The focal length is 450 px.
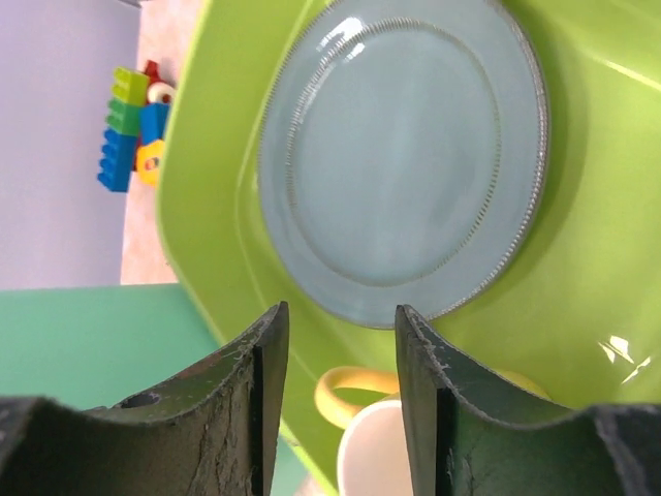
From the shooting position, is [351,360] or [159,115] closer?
[351,360]

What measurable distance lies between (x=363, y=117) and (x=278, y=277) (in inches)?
5.59

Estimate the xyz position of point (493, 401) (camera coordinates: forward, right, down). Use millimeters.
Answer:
(71, 27, 25)

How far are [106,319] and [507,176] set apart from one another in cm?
26.8

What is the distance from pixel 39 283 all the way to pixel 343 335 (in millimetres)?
453

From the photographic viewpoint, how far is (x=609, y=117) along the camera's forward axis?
208mm

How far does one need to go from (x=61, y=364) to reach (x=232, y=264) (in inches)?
5.34

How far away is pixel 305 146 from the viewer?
346 mm

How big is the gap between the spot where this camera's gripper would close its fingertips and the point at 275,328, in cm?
3.5

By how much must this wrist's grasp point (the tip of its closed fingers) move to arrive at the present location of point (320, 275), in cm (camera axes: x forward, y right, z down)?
(18.8, -1.1, -0.1)

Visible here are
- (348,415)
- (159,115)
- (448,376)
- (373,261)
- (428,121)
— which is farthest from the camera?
(159,115)

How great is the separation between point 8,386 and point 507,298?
0.271m

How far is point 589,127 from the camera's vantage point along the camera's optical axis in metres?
0.215

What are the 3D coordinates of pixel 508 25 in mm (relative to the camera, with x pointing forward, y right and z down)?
(234, 96, -119)

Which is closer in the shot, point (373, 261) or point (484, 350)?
point (484, 350)

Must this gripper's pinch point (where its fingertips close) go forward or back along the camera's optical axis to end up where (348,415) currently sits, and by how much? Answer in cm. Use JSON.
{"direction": "forward", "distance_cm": 6.5}

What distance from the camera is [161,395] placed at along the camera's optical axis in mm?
77

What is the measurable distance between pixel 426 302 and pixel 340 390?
8.0 cm

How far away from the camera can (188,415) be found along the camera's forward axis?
63mm

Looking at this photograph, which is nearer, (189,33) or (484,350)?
(484,350)

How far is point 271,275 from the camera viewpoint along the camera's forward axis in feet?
1.195

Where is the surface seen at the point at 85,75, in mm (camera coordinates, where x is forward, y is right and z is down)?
(559, -299, -210)

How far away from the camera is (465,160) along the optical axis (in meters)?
0.261

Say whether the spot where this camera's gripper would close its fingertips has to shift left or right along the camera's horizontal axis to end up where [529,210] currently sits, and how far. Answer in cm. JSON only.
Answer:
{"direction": "right", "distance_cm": 10.1}

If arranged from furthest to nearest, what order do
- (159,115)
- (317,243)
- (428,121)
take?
(159,115) > (317,243) > (428,121)

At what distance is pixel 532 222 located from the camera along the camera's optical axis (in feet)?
0.761

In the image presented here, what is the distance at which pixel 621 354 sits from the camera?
0.208 metres
